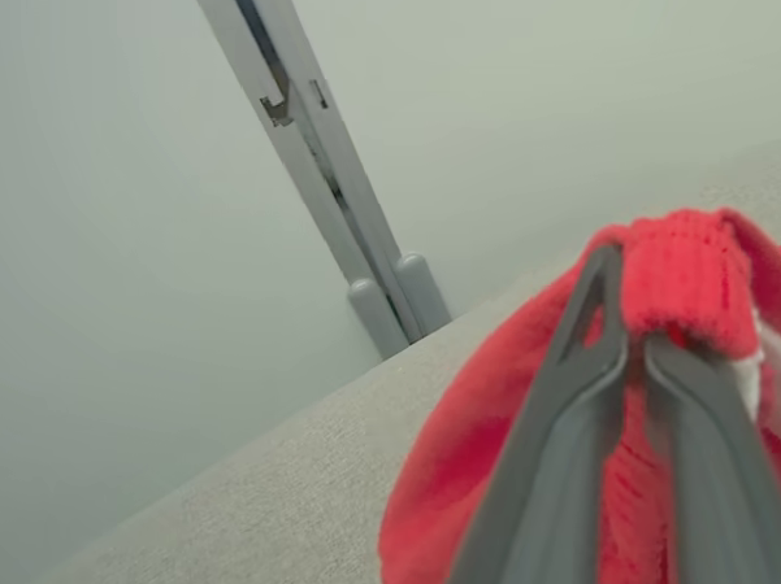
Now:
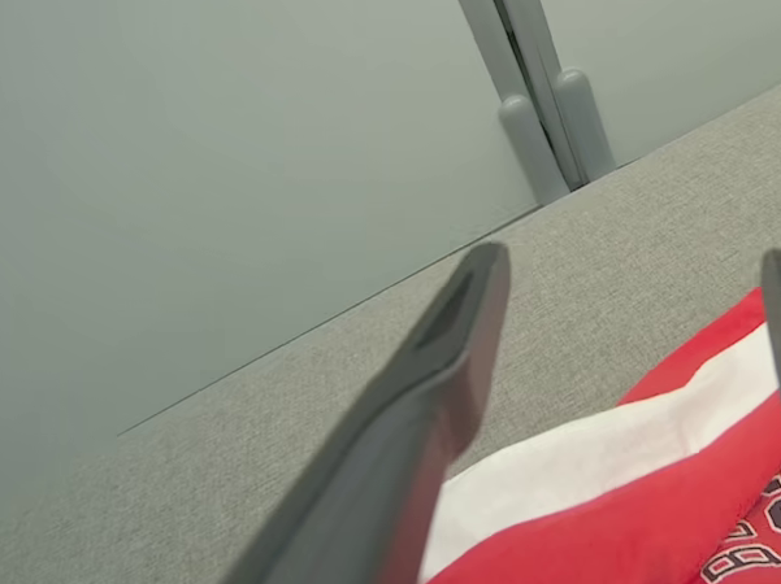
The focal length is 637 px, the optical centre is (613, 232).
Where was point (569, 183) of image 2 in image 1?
[410, 339]
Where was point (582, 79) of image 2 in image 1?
[420, 260]
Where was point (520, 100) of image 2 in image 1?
[366, 282]
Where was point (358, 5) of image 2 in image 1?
[223, 221]
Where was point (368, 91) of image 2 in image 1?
[231, 287]
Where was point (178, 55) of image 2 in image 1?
[63, 272]
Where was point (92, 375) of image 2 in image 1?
out of view
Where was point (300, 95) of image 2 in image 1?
[171, 296]
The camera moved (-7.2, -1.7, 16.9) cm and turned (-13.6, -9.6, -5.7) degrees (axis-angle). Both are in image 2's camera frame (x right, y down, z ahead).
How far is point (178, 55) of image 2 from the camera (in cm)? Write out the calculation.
Same point in image 1: (63, 272)
Lens distortion: too large to triangulate
Estimated depth ≈ 52.7 cm
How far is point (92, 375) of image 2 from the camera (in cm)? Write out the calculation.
Same point in image 1: out of view, so can't triangulate
Estimated depth ≈ 65.3 cm
